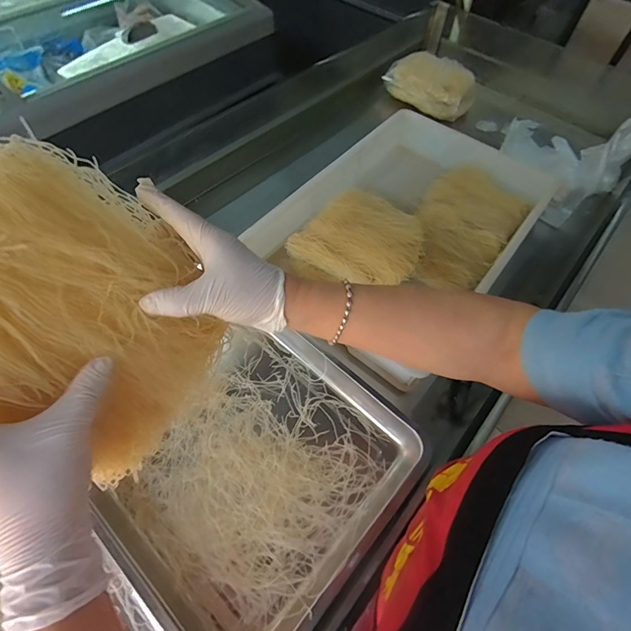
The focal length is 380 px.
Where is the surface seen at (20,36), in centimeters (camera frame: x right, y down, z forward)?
(-107.1, -101.2, 136.3)

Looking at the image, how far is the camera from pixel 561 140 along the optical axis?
930 mm

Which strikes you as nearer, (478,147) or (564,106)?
(478,147)

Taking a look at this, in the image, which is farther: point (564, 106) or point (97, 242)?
point (564, 106)

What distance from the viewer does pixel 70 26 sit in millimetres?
1485

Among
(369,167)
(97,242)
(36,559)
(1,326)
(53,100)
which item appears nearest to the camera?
(36,559)

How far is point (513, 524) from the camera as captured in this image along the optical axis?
0.225m

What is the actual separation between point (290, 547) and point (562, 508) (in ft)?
1.305

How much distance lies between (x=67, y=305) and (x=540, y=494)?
0.324m

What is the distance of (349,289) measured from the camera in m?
0.310

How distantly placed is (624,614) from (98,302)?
333mm

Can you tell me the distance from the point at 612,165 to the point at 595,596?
3.485 ft

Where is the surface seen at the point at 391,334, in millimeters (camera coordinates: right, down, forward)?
(64, 17, 319)

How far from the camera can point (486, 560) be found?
0.222 meters

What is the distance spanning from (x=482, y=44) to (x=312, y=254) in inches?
40.35

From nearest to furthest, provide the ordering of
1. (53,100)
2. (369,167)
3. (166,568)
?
(166,568)
(369,167)
(53,100)

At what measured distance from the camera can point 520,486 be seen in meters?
0.240

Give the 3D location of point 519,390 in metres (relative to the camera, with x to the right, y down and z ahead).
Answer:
(0.175, 0.065, 0.323)

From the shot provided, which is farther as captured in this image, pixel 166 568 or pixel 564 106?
pixel 564 106

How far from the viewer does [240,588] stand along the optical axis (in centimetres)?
48.8

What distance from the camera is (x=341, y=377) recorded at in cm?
61.5

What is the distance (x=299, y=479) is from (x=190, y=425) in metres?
0.193

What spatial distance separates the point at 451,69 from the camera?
39.81 inches
